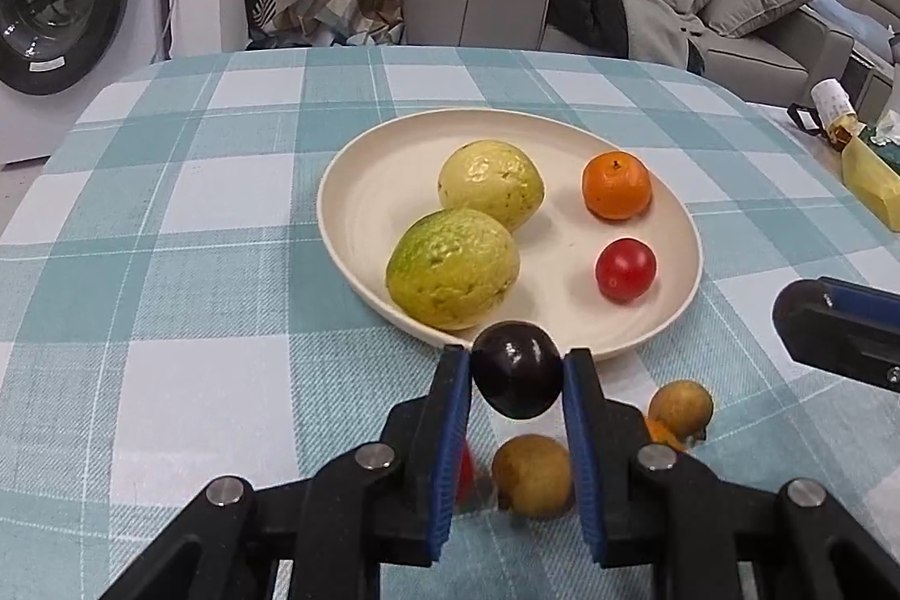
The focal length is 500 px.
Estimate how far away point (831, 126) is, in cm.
70.0
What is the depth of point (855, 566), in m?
0.048
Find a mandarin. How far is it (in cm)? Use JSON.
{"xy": [616, 185], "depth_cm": 27.0}
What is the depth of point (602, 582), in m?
0.134
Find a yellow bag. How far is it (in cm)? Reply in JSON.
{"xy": [885, 185], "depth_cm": 53.7}
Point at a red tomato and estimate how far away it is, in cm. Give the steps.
Position in the image: (625, 270)
Edges: (601, 294), (649, 246)
Size in the image = √((649 − 601)² + (294 − 246)²) = 68 px
Physical size ≈ 3.2 cm
Distance from the camera = focal length × physical size / size in the image = 500 × 3.2 / 68 = 23.5 cm
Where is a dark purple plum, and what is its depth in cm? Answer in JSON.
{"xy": [516, 384], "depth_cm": 11.5}
